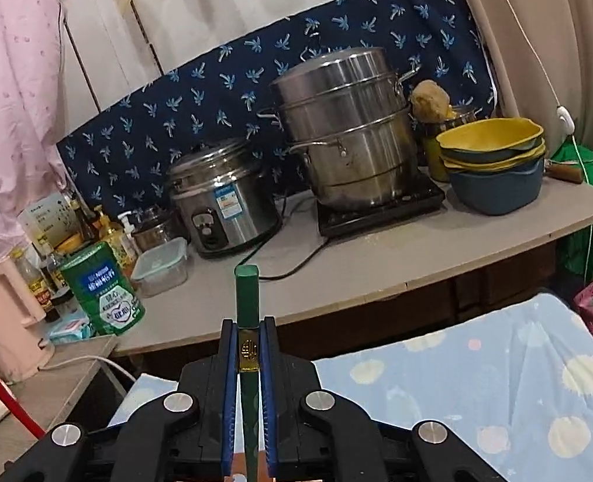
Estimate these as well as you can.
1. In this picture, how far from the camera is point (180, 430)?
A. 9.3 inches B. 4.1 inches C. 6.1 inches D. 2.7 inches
D.
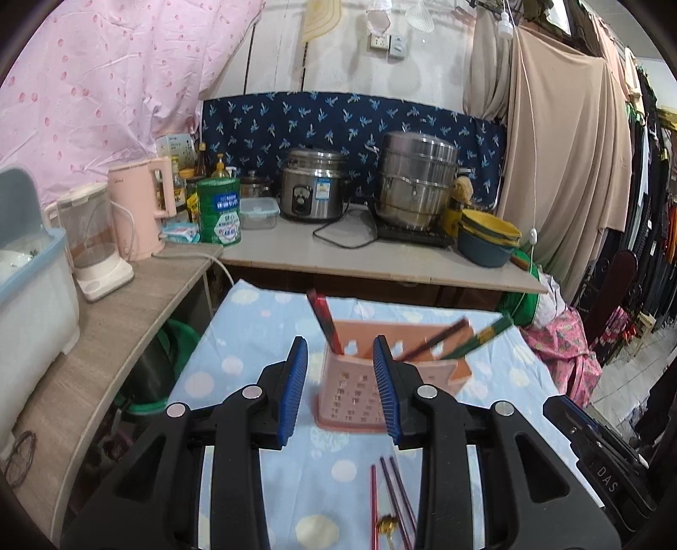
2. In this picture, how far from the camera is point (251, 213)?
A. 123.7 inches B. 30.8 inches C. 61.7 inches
B.
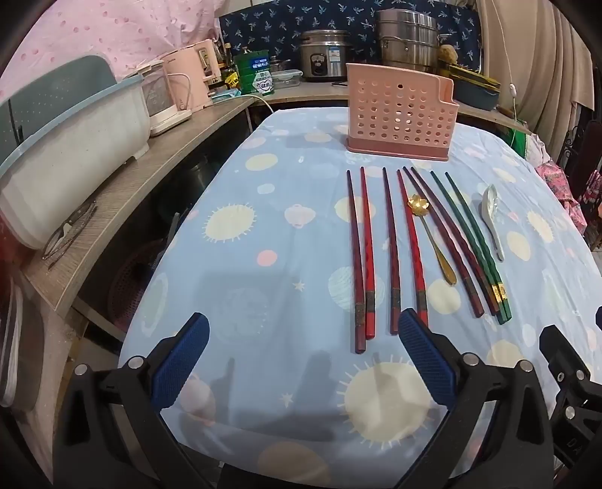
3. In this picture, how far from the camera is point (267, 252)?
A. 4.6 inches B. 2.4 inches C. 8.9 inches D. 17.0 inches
C.
